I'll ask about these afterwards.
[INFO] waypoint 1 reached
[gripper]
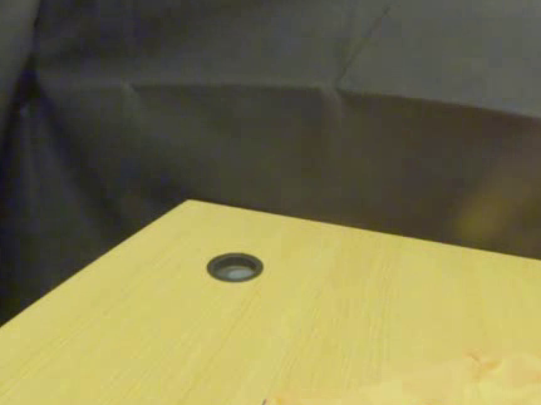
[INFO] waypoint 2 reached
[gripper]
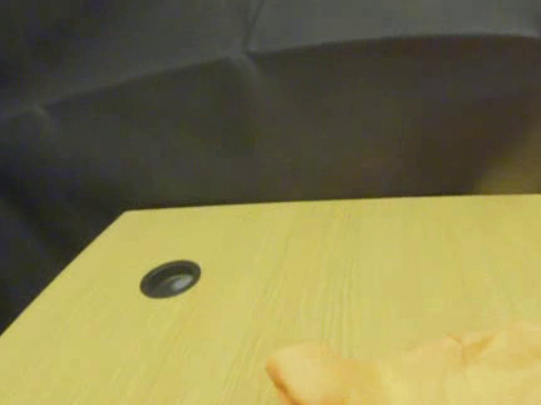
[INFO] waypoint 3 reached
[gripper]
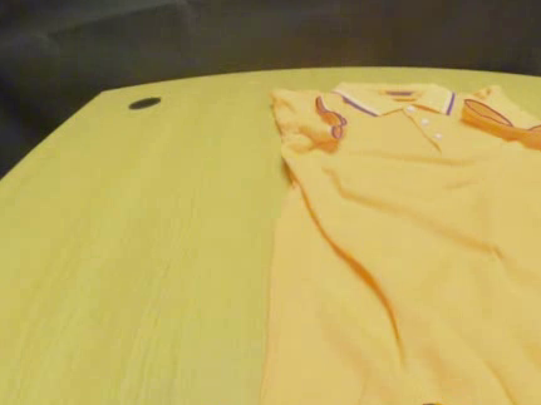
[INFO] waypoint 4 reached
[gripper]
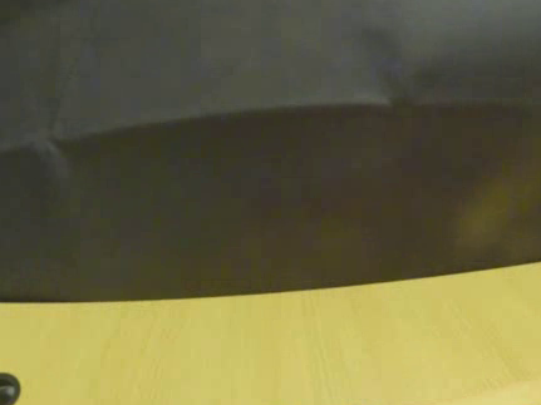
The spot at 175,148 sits thirty-two centimetres from the camera.
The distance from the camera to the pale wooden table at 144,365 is twenty-seven centimetres.
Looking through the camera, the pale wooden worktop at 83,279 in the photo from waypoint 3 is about twenty-eight centimetres away.
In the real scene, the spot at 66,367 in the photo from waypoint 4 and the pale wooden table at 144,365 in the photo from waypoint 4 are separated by seven centimetres, point to point.
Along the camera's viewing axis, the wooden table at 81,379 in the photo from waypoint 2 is twenty-three centimetres out.
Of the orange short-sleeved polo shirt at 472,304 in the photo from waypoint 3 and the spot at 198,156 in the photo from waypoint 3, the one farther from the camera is the spot at 198,156 in the photo from waypoint 3.
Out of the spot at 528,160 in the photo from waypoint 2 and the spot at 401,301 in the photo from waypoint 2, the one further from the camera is the spot at 528,160 in the photo from waypoint 2.
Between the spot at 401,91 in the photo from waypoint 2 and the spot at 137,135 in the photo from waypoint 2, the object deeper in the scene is the spot at 137,135 in the photo from waypoint 2.
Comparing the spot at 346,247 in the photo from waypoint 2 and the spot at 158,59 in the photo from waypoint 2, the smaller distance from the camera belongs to the spot at 346,247 in the photo from waypoint 2.
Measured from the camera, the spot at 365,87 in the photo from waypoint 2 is thirty-nine centimetres away.
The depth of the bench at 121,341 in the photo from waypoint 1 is twenty-eight centimetres.
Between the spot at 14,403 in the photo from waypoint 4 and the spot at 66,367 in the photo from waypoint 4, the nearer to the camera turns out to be the spot at 14,403 in the photo from waypoint 4.
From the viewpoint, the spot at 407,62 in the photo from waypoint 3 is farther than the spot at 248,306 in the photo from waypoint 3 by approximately fifty-one centimetres.
